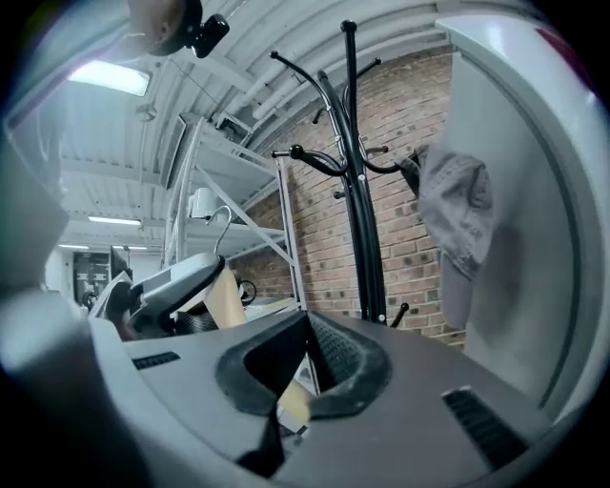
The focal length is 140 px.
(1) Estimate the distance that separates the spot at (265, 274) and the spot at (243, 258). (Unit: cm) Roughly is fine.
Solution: 37 cm.
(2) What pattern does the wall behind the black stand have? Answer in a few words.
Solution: Rows of bricks
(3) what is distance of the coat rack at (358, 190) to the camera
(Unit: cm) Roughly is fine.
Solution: 25 cm.
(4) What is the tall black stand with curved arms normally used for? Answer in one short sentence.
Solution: It is normally used for hanging coats, hats and bags.
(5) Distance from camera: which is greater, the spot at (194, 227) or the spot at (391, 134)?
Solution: The spot at (391, 134).
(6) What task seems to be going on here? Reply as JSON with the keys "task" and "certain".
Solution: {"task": "possibly hanging up or taking down a cap", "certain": false}
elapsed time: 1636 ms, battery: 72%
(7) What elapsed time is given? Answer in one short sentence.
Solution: The elapsed time given is 1636 ms.
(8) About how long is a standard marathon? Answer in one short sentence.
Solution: A standard marathon is about 42.2 kilometres long.
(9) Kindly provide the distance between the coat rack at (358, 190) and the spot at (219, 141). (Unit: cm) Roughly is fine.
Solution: 82 cm.
